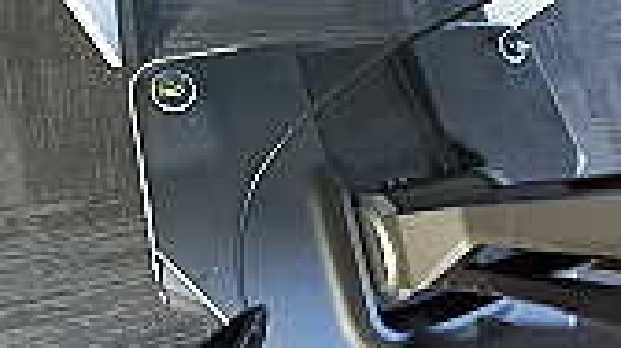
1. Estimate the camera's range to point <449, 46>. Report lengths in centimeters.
Around 54.6 cm.
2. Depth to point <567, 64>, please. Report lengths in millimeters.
Approximately 925 mm.
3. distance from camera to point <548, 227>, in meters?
Somewhere near 0.193 m.
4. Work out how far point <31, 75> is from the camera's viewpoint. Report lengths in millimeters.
About 634 mm.
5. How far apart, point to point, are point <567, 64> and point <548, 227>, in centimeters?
It's about 100.7 cm.
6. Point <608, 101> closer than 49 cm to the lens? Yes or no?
no
